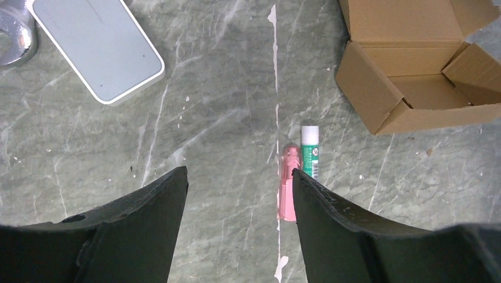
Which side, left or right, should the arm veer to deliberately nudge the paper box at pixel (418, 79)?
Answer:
Right.
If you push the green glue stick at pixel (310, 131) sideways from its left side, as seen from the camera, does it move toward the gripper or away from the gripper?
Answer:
Away from the gripper.
